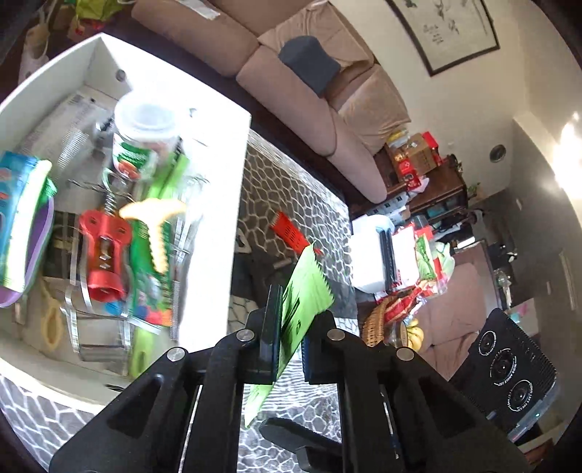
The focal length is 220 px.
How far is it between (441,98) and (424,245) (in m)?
1.803

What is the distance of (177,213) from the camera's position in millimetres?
221

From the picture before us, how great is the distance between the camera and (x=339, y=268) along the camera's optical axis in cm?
57.9

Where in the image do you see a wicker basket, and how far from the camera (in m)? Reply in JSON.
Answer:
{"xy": [374, 323], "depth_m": 0.530}

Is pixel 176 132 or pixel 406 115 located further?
pixel 406 115

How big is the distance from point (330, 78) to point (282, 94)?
18.53 inches

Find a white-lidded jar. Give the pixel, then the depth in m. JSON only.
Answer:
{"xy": [142, 142], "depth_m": 0.176}

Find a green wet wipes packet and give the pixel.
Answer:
(303,291)

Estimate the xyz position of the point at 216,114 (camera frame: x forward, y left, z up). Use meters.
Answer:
(0.303, 0.115, 0.189)

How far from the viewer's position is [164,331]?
0.207m

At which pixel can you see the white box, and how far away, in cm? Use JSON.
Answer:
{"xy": [226, 203], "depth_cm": 23.7}

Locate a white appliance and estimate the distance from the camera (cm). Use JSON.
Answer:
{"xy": [370, 250], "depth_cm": 60.8}

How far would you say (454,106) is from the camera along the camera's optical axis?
1.495 m

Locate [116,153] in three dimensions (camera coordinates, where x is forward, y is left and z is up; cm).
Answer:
(18.6, 19.7, 9.2)

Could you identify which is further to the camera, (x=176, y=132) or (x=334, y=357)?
(x=176, y=132)

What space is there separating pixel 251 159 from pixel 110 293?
394mm

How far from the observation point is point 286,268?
1.391 feet

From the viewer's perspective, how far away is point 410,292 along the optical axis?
22.79 inches

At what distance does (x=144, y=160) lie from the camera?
7.86 inches

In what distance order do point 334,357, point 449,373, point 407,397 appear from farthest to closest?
point 449,373, point 334,357, point 407,397

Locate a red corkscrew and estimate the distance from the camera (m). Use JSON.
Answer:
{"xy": [103, 250], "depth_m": 0.154}

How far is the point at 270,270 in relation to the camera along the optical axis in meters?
0.391

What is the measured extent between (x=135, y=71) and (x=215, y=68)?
2.095 feet
